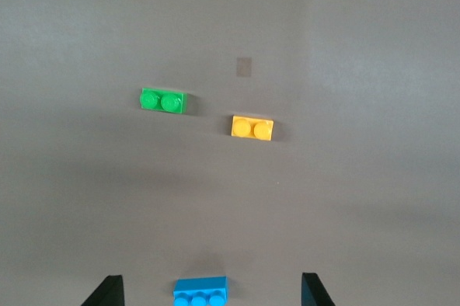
How far forward along the tool axis does the green brick sit relative to the gripper's fingertips? -> 29.0 centimeters.
Tell me how far into the scene the block seen at (200, 292) sits, measured from the camera. -> 53.3 centimeters.
In the gripper frame, what is the left/right and up/down move toward the green brick? -> 10.6 centimeters left / 13.4 centimeters up.
Relative to where the hand is now, is the block seen at (200, 292) left or right? -> Left.
